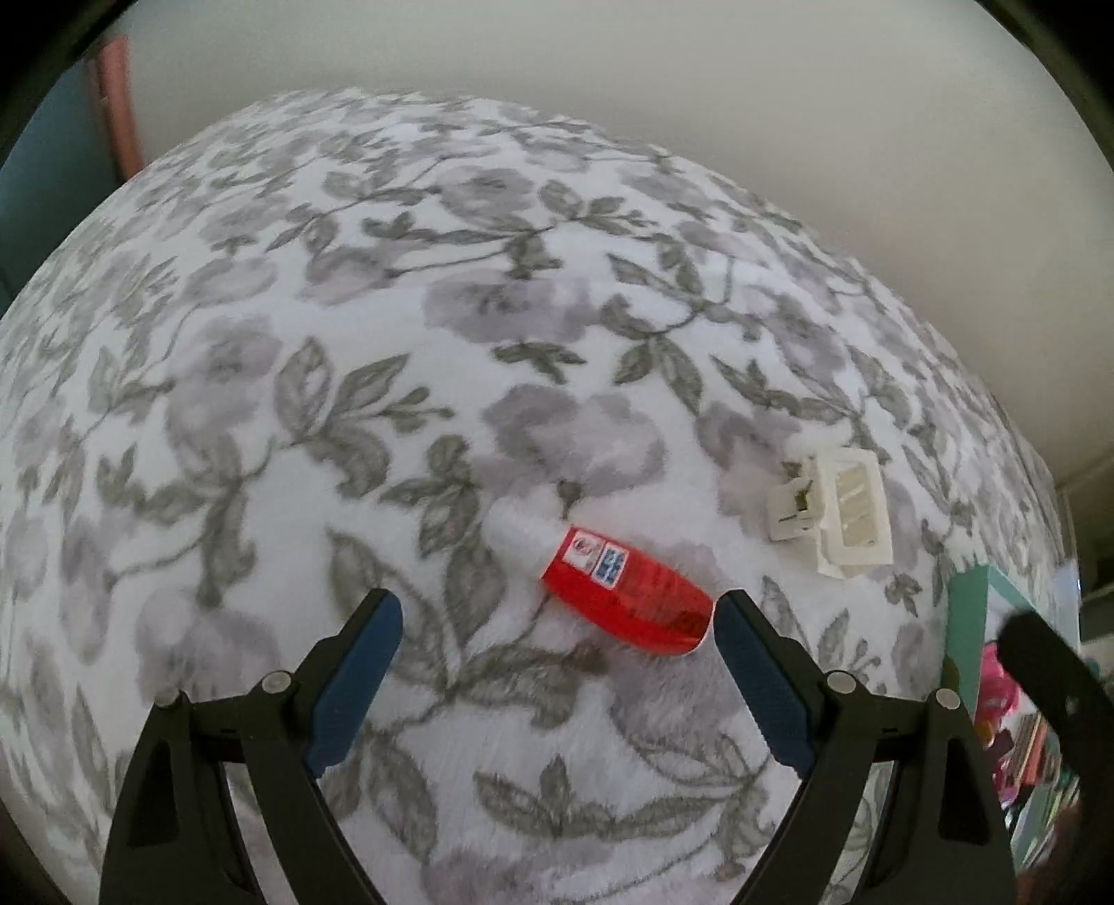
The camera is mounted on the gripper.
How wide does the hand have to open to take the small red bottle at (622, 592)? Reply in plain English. The small red bottle at (622, 592) has a width of 0.024 m.
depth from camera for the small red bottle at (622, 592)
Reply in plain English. The small red bottle at (622, 592) has a depth from the camera of 0.119 m.
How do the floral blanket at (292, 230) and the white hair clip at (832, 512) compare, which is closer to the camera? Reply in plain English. In this photo, of the floral blanket at (292, 230) and the white hair clip at (832, 512), the one closer to the camera is the white hair clip.
